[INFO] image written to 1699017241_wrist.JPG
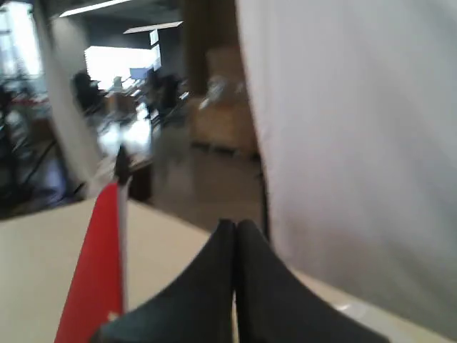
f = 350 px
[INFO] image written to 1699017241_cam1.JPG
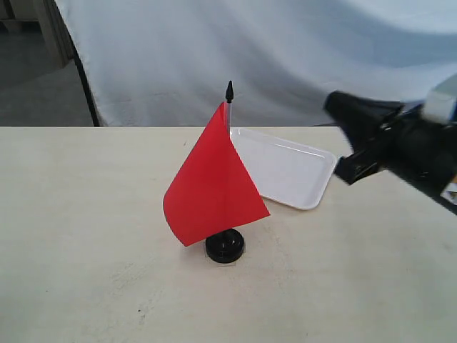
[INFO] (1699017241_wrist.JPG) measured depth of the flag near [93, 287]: 24 centimeters.
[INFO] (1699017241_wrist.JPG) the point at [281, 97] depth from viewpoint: 69 centimeters.
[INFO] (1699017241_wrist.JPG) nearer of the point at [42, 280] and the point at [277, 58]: The point at [42, 280].
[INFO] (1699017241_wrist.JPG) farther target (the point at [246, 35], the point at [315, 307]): The point at [246, 35].
